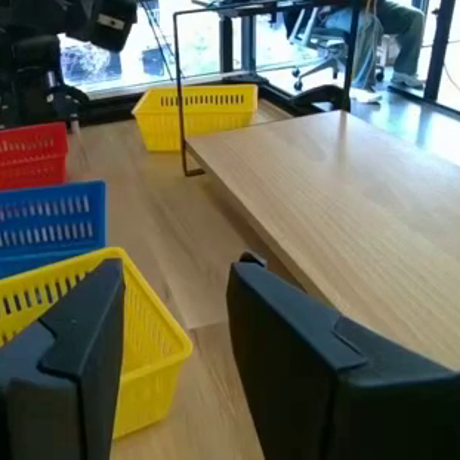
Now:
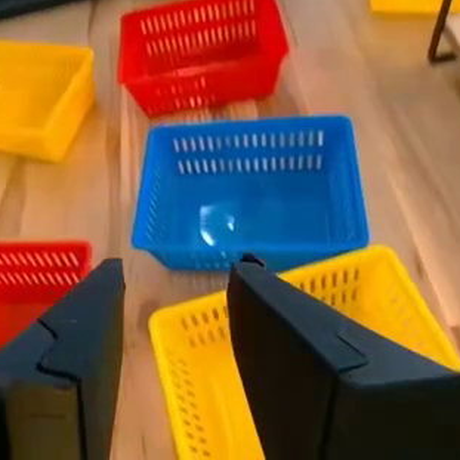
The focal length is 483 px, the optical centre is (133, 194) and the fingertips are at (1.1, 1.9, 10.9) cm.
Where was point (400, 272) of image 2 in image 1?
[139, 279]
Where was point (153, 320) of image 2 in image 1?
out of view
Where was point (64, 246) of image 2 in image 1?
out of view
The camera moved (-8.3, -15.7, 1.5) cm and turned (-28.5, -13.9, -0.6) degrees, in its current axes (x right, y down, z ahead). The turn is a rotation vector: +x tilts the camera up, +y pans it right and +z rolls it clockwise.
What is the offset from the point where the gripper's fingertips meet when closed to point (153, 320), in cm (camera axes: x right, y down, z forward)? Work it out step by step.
Match in image 1: out of view, so can't triangulate
Estimated depth ≈ 29.7 cm
Right of the camera = (x - centre x) · depth / focal length = (153 - 133) · 29.7 / 483 = 1.2 cm
Down from the camera = (y - centre y) · depth / focal length = (320 - 194) · 29.7 / 483 = 7.7 cm
Offset = (right, down, depth) - fingertips = (1.2, 7.7, 29.7) - (1.1, 1.9, 10.9) = (0.1, 5.8, 18.8) cm
Would the fingertips close on that exact spot? no
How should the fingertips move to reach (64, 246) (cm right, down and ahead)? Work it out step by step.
Match in image 1: out of view, so can't triangulate
Estimated depth ≈ 34.4 cm
Right of the camera = (x - centre x) · depth / focal length = (64 - 133) · 34.4 / 483 = -4.9 cm
Down from the camera = (y - centre y) · depth / focal length = (246 - 194) · 34.4 / 483 = 3.7 cm
Offset = (right, down, depth) - fingertips = (-4.9, 3.7, 34.4) - (1.1, 1.9, 10.9) = (-6.0, 1.8, 23.5) cm
Would the fingertips close on that exact spot? no
